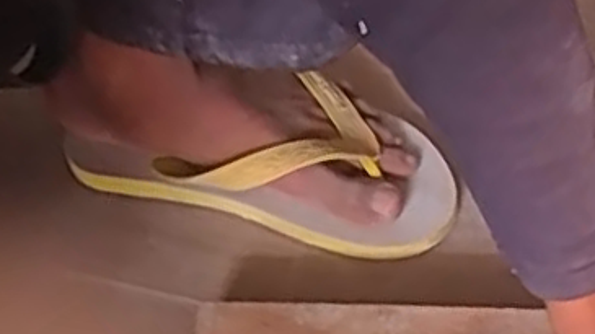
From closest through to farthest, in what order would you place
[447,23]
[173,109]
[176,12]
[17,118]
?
[447,23], [176,12], [173,109], [17,118]

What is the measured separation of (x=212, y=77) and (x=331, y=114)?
7.6 cm

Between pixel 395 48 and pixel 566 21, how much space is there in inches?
2.78

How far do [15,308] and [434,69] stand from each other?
299mm

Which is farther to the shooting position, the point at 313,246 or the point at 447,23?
the point at 313,246

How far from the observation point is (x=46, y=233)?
0.574 meters

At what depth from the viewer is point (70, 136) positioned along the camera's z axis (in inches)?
23.17

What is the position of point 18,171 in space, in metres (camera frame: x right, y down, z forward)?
(-0.168, 0.004, 0.594)

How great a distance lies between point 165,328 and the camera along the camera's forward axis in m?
0.532

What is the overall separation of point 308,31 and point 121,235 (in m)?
0.193

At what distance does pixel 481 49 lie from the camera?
0.355 m

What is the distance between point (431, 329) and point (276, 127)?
0.478 ft

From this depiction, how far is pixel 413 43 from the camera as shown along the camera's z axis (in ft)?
1.234

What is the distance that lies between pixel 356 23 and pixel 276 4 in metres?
0.057

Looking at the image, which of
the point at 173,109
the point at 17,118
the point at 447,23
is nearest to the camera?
the point at 447,23

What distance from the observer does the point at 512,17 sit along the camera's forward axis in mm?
344

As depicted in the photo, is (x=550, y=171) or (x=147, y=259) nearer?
(x=550, y=171)

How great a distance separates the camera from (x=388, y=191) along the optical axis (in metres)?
0.532

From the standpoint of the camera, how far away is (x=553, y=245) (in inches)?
14.88

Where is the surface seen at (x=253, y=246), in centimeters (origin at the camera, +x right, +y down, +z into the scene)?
(-2.6, 4.7, 55.5)

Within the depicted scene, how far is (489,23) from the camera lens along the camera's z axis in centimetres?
34.6

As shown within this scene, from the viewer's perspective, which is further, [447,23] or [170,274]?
[170,274]

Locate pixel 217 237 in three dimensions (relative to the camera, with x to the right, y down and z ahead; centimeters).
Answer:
(-4.7, 4.2, 56.0)
